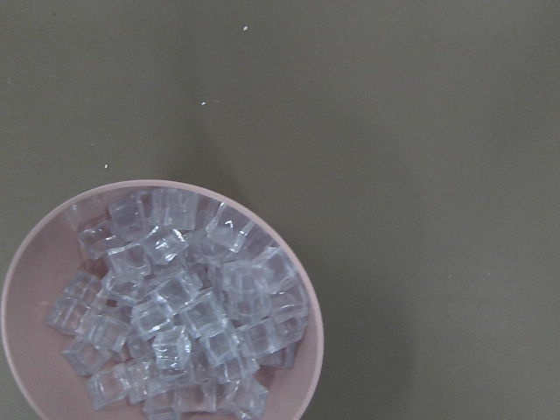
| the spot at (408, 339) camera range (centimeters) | 35 |
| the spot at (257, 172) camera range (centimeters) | 33 |
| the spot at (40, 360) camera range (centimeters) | 27 |
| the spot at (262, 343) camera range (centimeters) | 28 |
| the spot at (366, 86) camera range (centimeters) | 31 |
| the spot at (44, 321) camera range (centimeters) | 28 |
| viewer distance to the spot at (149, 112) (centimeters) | 32 |
